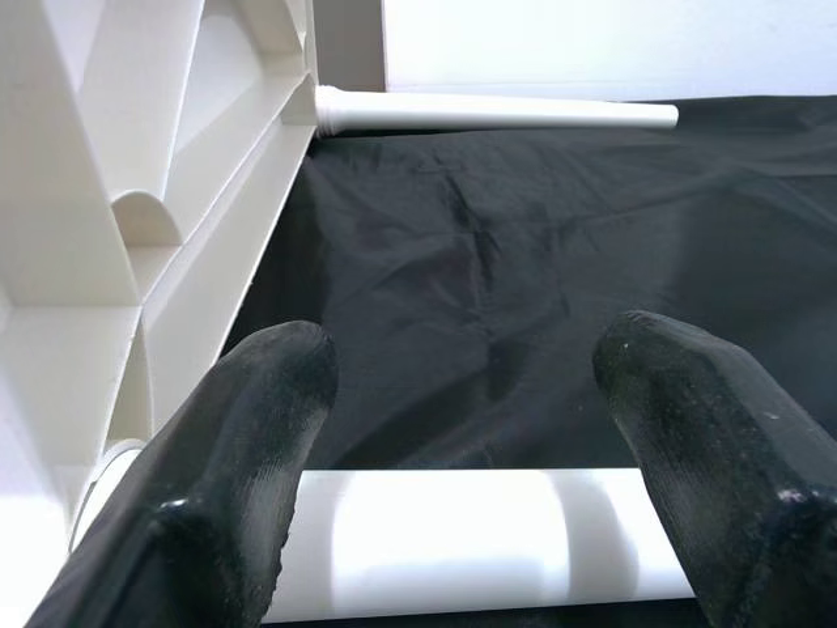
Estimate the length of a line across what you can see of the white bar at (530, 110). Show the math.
Actual size ≈ 35.7 cm
Opposite edges: (317, 110), (676, 110)
Size in the image = 676 - 317 = 359 px
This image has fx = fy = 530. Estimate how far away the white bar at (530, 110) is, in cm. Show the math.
Depth = focal length × actual size / size in the image = 530 × 35.7 / 359 = 52.7 cm
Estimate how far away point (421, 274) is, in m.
0.301
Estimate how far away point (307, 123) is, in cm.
48.8
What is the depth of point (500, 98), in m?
0.519
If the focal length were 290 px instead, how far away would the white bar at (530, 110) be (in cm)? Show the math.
Depth = focal length × actual size / size in the image = 290 × 35.7 / 359 = 28.8 cm
